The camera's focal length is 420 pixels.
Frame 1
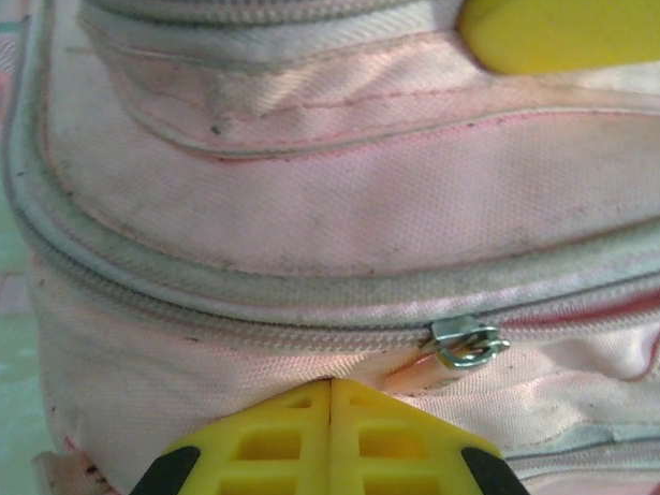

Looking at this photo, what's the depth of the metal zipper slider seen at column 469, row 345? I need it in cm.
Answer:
7.4
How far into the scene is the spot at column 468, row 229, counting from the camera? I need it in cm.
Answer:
7.4
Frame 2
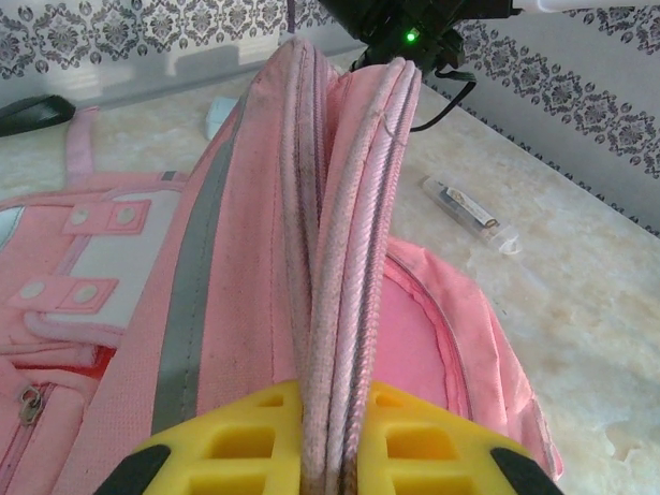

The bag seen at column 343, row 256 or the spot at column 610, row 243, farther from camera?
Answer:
spot at column 610, row 243
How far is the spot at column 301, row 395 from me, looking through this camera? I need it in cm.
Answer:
8.2
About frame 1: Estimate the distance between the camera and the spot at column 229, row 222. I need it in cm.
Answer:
7.5
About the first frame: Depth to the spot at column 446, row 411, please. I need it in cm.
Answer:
9.7
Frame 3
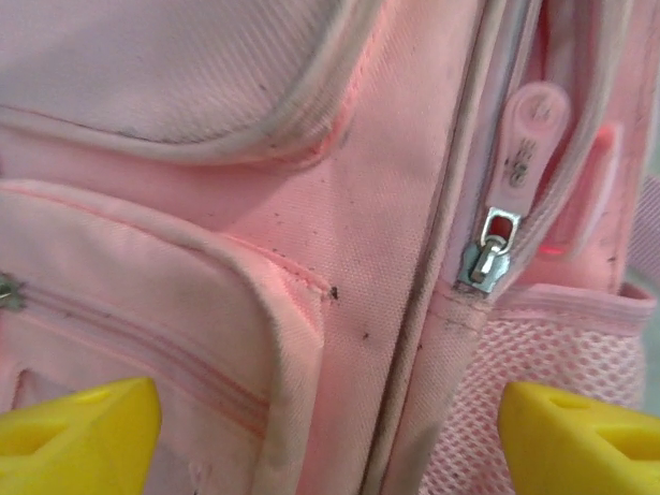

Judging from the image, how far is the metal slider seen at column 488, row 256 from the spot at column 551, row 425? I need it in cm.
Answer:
3.7
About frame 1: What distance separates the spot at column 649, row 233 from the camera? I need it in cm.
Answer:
7.1
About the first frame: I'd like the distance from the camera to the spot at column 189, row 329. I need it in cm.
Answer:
7.6
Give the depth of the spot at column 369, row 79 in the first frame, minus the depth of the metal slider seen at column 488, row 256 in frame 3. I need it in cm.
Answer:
-2.5
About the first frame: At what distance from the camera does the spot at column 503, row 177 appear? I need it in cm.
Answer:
7.5
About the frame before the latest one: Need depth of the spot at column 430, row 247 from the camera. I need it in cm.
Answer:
48.1
